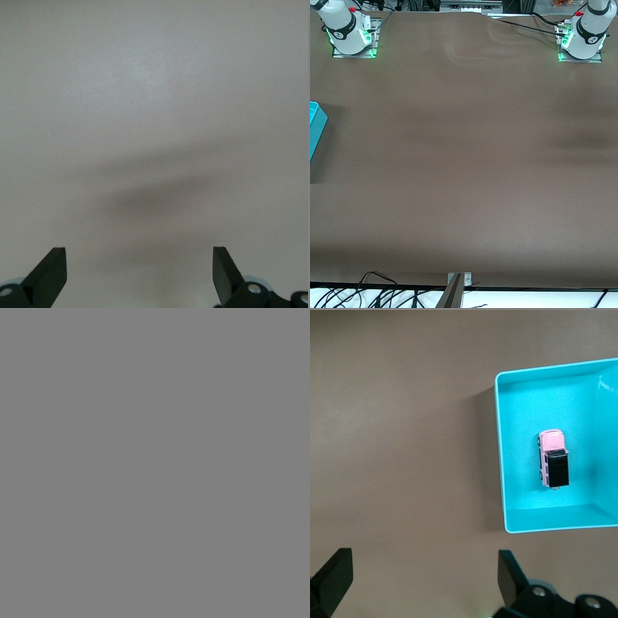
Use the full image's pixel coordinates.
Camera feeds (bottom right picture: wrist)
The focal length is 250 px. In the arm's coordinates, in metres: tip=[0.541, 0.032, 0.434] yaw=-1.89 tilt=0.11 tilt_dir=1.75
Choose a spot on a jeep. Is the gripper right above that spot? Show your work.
Jeep: at (554, 459)
Where the gripper would land: (456, 459)
Error right in the picture: about 0.212 m
Error up in the picture: about 0.006 m
Picture right, in the arm's axes = (cos(yaw), sin(yaw)) = (cos(-1.89), sin(-1.89)) = (-0.314, -0.949)
Picture up, in the arm's axes = (-sin(yaw), cos(yaw)) = (0.949, -0.314)
Move = error right * picture right + error up * picture up = 0.212 * (-0.314, -0.949) + 0.006 * (0.949, -0.314) = (-0.061, -0.203) m
Goal = tip + move = (0.541, 0.032) + (-0.061, -0.203) = (0.480, -0.171) m
Distance to move = sqrt((-0.061)^2 + (-0.203)^2) = 0.212 m
Lined up (within 0.02 m)? 0.212 >= 0.02, so no
